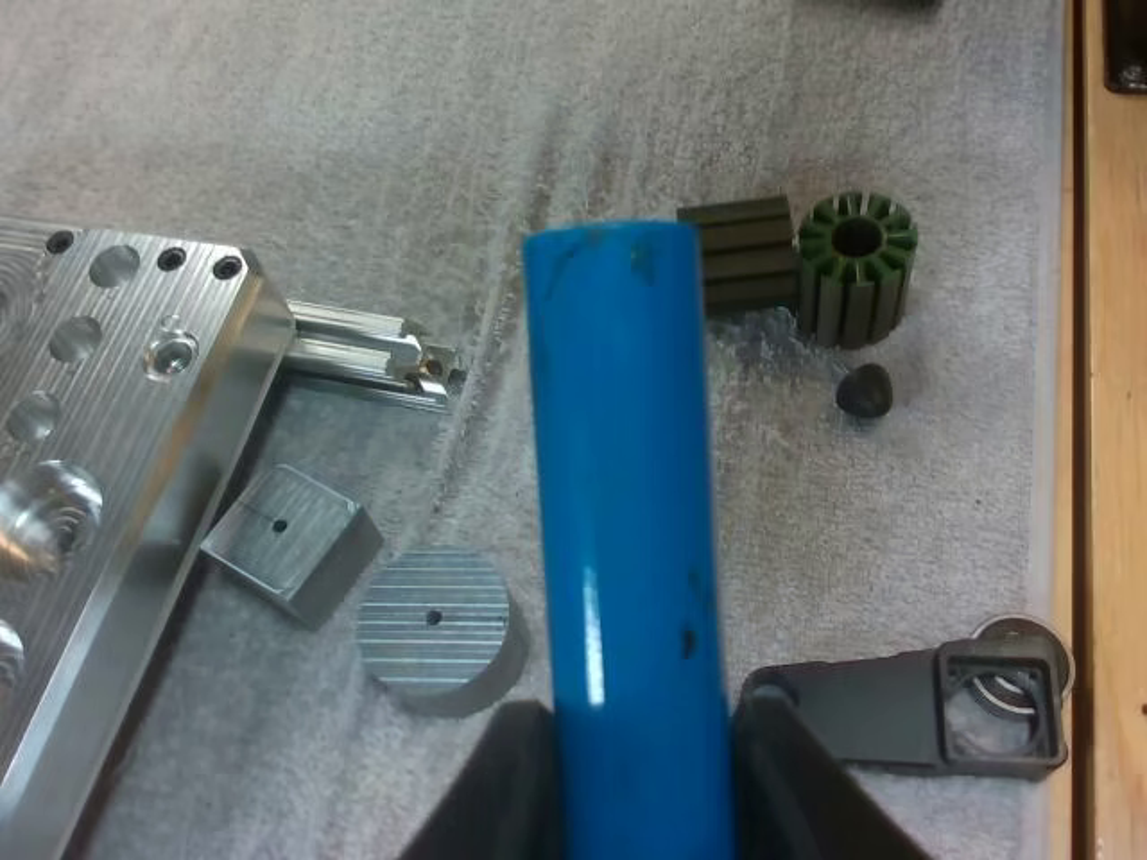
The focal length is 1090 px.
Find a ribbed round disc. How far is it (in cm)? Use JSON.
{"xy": [439, 622], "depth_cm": 33.9}
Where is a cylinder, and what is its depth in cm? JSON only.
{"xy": [612, 287], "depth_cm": 8.8}
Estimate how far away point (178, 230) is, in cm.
46.6
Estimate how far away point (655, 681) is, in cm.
8.9
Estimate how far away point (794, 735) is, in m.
0.085
